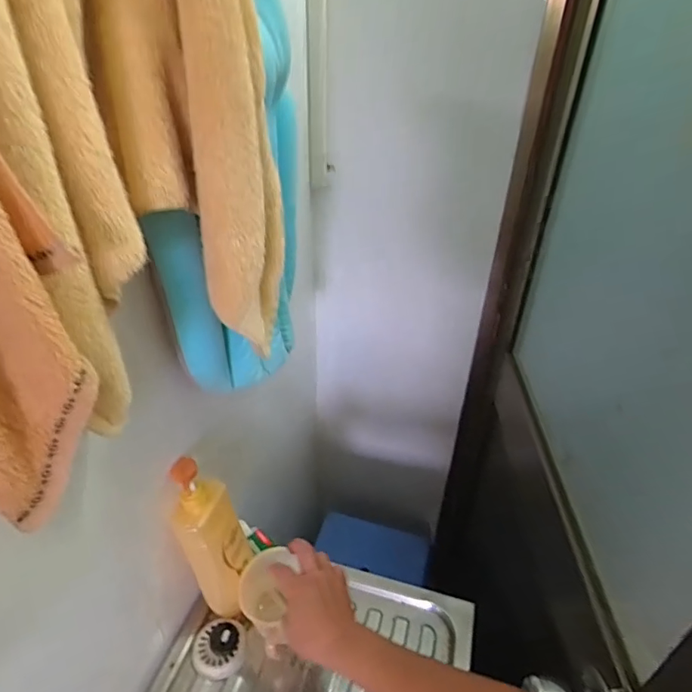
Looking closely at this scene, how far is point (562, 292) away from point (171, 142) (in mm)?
533

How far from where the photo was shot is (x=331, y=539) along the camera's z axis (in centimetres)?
111.7

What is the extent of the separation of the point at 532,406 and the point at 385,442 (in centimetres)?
46.5

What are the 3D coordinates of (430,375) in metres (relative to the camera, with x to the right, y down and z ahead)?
(0.167, 0.057, 0.963)

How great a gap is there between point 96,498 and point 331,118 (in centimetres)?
63.7

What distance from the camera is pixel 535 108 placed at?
672 mm

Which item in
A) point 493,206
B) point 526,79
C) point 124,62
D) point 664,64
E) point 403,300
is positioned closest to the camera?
point 124,62

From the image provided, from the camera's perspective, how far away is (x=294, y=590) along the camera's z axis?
549 mm

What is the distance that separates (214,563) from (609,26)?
0.82m

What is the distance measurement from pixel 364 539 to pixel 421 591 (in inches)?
16.66

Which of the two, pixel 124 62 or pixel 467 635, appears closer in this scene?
pixel 124 62

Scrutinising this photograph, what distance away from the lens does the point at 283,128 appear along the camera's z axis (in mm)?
580

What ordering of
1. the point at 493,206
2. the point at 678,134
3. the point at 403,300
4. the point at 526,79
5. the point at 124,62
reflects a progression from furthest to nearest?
the point at 403,300, the point at 493,206, the point at 526,79, the point at 678,134, the point at 124,62

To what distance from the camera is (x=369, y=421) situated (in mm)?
1090

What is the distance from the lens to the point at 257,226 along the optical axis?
0.43 meters

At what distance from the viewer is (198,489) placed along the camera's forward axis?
60.3 cm

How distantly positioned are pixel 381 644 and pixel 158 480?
30.3cm

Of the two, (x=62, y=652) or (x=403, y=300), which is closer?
(x=62, y=652)

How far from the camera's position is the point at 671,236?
40.3 cm

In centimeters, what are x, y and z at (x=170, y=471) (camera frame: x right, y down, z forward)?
(-20.9, 14.8, 58.2)

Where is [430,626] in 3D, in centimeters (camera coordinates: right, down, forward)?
(11.9, 39.5, 68.9)

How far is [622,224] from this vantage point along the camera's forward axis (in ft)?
1.69

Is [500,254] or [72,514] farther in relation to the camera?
[500,254]
